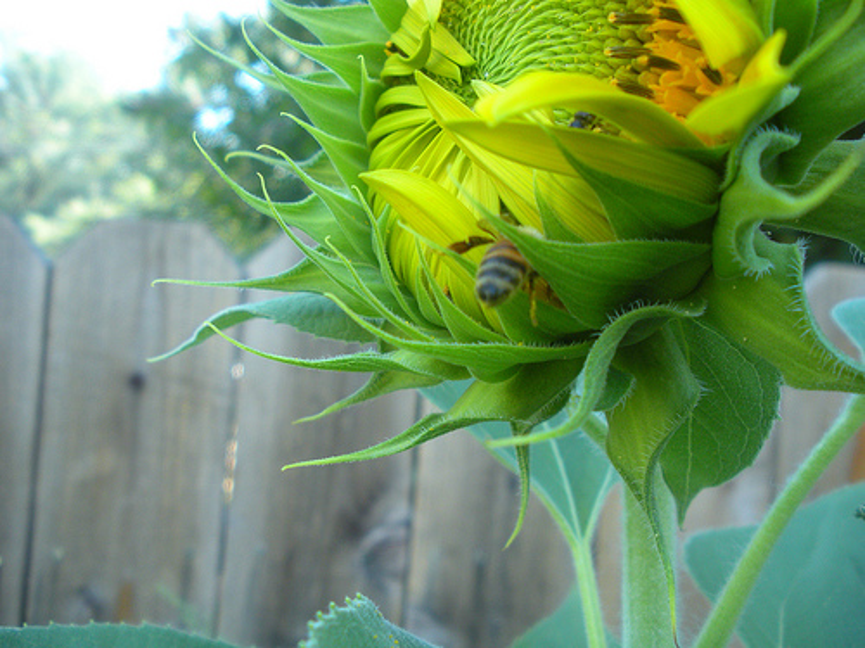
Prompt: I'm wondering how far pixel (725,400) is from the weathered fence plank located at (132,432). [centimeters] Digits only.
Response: 58.5

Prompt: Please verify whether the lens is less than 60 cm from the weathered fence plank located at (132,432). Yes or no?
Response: no

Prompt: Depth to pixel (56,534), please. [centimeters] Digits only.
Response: 82.6

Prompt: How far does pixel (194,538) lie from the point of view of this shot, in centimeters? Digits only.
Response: 83.0

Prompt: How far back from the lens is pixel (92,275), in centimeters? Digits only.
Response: 83.6

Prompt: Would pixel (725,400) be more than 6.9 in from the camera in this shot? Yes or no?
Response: yes

